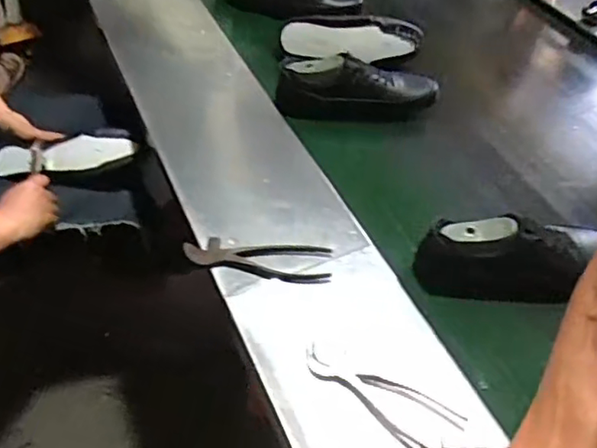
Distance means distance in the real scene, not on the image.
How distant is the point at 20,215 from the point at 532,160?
847mm

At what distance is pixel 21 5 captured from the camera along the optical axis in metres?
2.105

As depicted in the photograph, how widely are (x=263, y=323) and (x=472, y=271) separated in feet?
0.957

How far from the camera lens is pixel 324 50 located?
1146mm

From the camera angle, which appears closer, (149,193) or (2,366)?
(149,193)

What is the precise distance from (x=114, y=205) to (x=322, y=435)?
2.089 ft

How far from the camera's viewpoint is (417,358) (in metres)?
0.723

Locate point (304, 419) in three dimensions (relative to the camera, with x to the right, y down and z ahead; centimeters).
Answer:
(0.8, 21.7, 68.1)

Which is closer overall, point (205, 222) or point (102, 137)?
point (205, 222)

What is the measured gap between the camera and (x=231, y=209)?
2.763ft

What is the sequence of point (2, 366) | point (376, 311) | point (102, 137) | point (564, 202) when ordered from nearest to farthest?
point (376, 311), point (564, 202), point (102, 137), point (2, 366)

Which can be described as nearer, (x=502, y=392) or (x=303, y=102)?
(x=502, y=392)

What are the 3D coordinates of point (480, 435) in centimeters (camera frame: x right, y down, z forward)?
(19.8, 22.7, 65.6)

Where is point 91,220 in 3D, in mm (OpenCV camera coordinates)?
(-388, -9, 1113)

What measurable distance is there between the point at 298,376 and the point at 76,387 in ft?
2.868

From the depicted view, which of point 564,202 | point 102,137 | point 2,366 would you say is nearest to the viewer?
point 564,202

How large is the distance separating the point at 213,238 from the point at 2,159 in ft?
1.716

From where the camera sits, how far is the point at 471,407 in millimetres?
677

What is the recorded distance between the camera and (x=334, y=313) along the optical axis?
761mm

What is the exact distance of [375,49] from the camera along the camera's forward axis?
3.743 ft

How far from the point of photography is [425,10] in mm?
1447

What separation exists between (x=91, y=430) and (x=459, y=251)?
1.027 meters

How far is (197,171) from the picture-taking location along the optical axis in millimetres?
871
